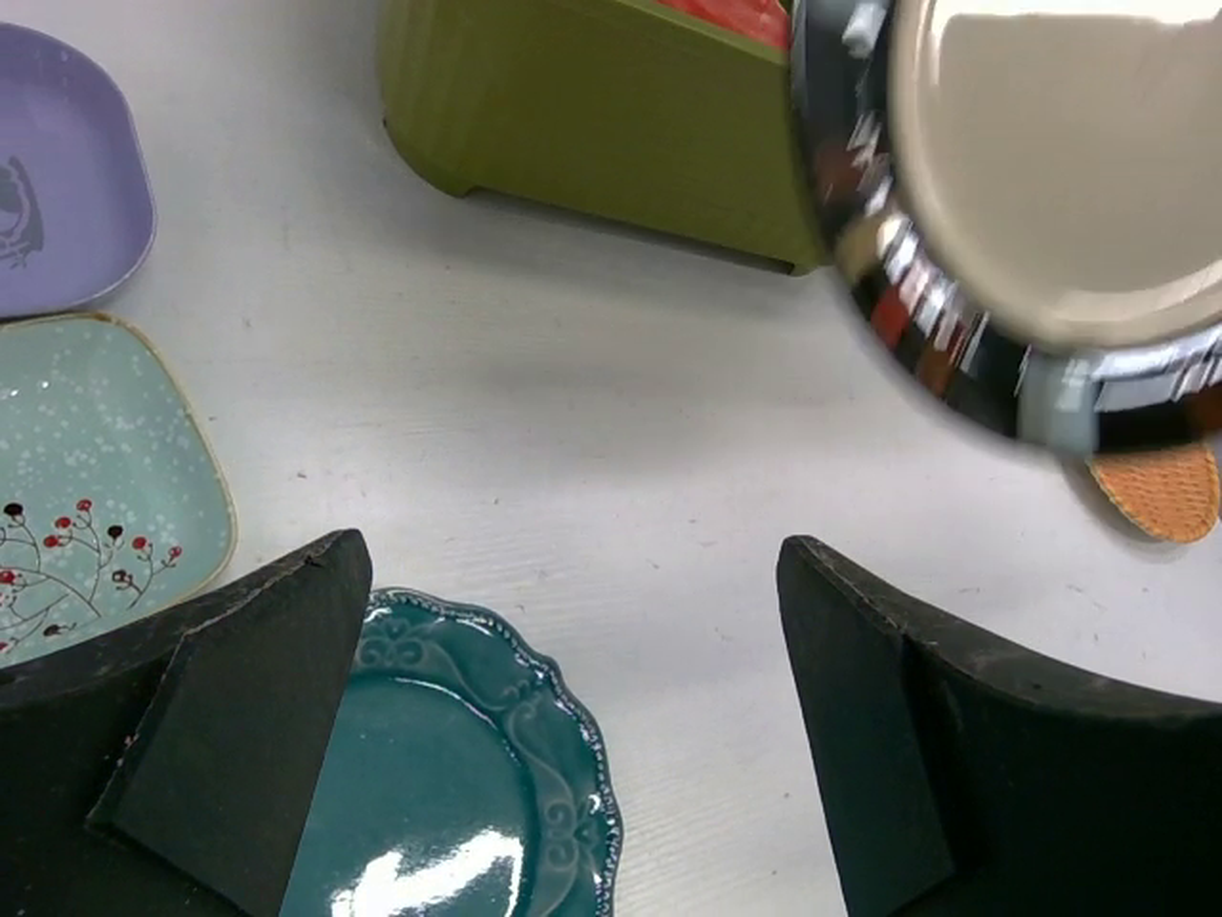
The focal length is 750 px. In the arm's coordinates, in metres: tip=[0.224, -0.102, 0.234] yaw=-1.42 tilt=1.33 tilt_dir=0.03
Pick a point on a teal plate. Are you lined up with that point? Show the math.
Teal plate: at (459, 784)
Going straight down, the gripper lands at: (377, 682)
Error right in the picture ~ 0.040 m
Error up in the picture ~ -0.041 m
Picture right, in the arm's axes = (cos(yaw), sin(yaw)) = (cos(-1.42), sin(-1.42)) = (0.150, -0.989)
Picture up, in the arm's axes = (-sin(yaw), cos(yaw)) = (0.989, 0.150)
Move = error right * picture right + error up * picture up = 0.040 * (0.150, -0.989) + (-0.041) * (0.989, 0.150) = (-0.035, -0.046) m
Goal = tip + move = (0.224, -0.102) + (-0.035, -0.046) = (0.189, -0.148) m
Length of the move = sqrt((-0.035)**2 + (-0.046)**2) = 0.058 m
Lined up (within 0.02 m)? 0.058 >= 0.02, so no
